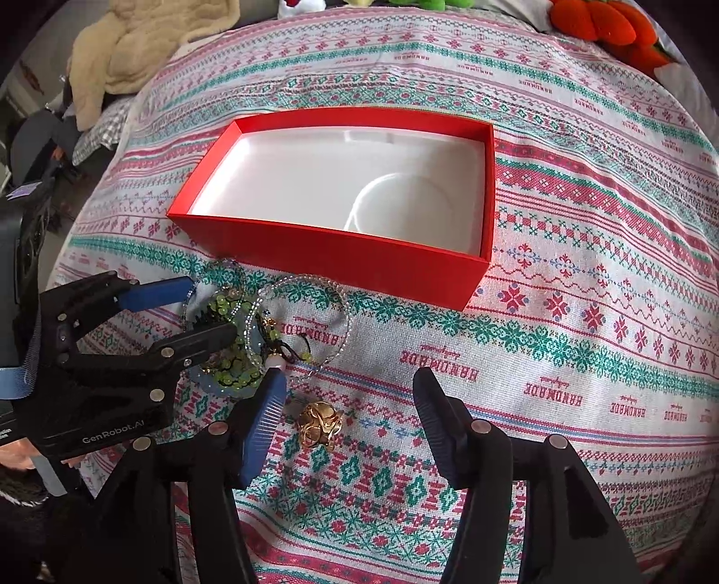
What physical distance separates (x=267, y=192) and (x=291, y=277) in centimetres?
5.6

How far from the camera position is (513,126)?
0.546 feet

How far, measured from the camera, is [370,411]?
138 millimetres

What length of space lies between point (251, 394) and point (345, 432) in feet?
0.196

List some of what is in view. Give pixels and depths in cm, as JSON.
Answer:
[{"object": "small gold filigree ornament", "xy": [319, 425], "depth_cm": 13.9}]

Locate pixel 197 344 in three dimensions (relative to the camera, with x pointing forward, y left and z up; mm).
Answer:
(134, 85, -23)

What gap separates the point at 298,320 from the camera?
159 mm

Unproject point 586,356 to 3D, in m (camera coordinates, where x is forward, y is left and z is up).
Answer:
(0.115, -0.136, -0.031)

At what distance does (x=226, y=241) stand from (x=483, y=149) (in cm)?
16.1

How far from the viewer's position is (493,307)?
0.139 metres

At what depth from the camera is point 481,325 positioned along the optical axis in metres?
0.135

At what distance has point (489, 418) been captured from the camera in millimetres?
124

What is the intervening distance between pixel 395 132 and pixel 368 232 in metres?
0.070

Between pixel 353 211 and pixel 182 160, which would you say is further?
pixel 182 160

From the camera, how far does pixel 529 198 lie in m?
0.157

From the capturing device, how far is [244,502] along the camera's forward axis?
0.124 metres

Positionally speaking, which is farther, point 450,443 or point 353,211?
point 353,211

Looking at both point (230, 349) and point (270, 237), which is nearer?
point (270, 237)
